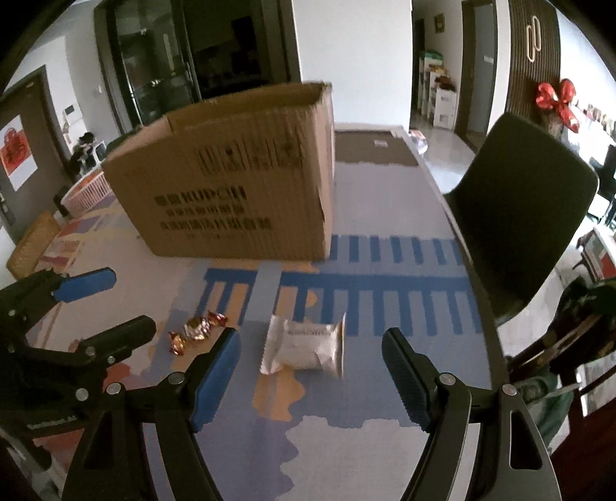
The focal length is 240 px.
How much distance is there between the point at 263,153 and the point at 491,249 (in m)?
0.610

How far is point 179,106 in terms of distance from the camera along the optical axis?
1258 millimetres

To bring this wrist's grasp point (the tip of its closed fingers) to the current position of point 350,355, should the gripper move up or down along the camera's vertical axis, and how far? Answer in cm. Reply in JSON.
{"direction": "down", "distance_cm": 3.5}

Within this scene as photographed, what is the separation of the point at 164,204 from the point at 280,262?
0.443ft

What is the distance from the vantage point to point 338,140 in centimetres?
46.1

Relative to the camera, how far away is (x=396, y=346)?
0.095 m

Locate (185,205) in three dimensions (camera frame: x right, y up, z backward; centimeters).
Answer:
(-11.9, 5.7, -19.6)

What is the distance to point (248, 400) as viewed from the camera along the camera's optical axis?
0.159 metres

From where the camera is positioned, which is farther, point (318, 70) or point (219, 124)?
point (318, 70)

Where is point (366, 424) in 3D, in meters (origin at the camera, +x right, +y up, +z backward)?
(0.040, -0.114, -0.141)

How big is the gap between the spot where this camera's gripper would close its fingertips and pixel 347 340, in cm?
6.8

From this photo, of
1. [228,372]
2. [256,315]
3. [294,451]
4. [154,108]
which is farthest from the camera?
[154,108]

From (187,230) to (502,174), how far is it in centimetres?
68.7

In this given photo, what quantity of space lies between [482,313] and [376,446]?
0.153 m

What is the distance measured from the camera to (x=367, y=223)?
0.274m

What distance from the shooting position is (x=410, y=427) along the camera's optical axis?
0.133 meters

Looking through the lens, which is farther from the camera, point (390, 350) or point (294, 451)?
point (294, 451)

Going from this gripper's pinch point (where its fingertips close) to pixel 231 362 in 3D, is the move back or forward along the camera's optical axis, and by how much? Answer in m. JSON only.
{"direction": "back", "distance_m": 0.031}

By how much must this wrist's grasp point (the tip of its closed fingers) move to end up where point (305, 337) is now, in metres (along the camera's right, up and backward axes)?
(-0.005, -0.015, -0.035)

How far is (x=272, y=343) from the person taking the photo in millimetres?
174

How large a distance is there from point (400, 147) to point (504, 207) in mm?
314

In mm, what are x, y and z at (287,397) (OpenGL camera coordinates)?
(-19, -100, -160)

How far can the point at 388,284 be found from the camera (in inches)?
8.53

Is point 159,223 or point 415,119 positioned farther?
point 415,119

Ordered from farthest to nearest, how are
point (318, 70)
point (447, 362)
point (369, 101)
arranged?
point (369, 101) → point (318, 70) → point (447, 362)

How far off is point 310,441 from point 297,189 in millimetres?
186

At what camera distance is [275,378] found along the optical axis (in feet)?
0.559
